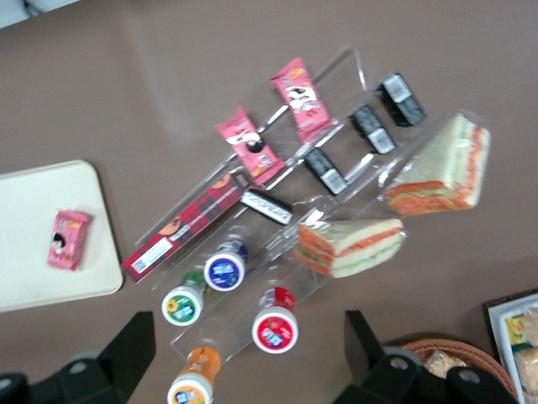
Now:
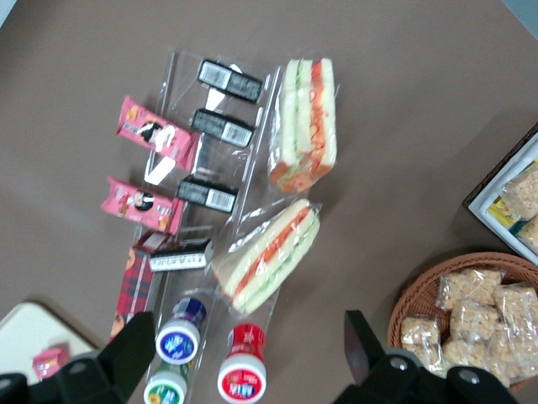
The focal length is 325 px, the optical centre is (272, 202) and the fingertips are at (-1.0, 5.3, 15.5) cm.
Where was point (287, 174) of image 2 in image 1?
[425, 192]
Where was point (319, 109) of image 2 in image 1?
[474, 162]
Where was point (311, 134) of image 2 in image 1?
[466, 175]
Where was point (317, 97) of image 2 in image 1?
[475, 153]
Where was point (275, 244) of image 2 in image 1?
[370, 239]
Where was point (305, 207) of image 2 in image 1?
[398, 227]
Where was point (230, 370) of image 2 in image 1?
[274, 316]
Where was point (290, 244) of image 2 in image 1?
[377, 247]
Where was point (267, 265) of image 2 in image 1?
[360, 251]
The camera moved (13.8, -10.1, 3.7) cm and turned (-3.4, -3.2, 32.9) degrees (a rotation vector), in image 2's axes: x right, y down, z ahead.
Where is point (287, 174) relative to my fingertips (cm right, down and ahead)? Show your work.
Same point in image 1: (425, 192)
Lens distortion: small
Without the rotation = (425, 192) rotated by (3.4, 3.2, -32.9) degrees = (412, 83)
Disparity in x = 412 - 287 = 125 px
Pixels from centre = 412 - 272 = 140 px
Depth = (focal length * move right - pixels from centre * move ahead) / disparity = (325 * 13.8 - 140 * 3.7) / 125 = (4485 - 518) / 125 = 3967 / 125 = 31.7 cm
Right of the camera = (x - centre x) * depth / focal length = (287 - 272) * 31.7 / 325 = 1.5 cm
Down from the camera = (y - centre y) * depth / focal length = (174 - 202) * 31.7 / 325 = -2.7 cm
Offset = (right, down, depth) - fingertips = (1.5, -2.7, 31.7) - (-1.0, 5.3, 15.5) = (2.5, -8.0, 16.2) cm
Between the fingers? no
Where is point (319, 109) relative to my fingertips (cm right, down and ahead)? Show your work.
Same point in image 1: (474, 162)
Lens distortion: small
Without the rotation = (474, 162) rotated by (3.4, 3.2, -32.9) degrees = (440, 27)
Disparity in x = 440 - 319 = 121 px
Pixels from centre = 440 - 272 = 168 px
Depth = (focal length * move right - pixels from centre * move ahead) / disparity = (325 * 13.8 - 168 * 3.7) / 121 = (4485 - 621.6) / 121 = 3863.4 / 121 = 31.9 cm
Right of the camera = (x - centre x) * depth / focal length = (319 - 272) * 31.9 / 325 = 4.6 cm
Down from the camera = (y - centre y) * depth / focal length = (109 - 202) * 31.9 / 325 = -9.1 cm
Offset = (right, down, depth) - fingertips = (4.6, -9.1, 31.9) - (-1.0, 5.3, 15.5) = (5.6, -14.4, 16.4) cm
Between the fingers? no
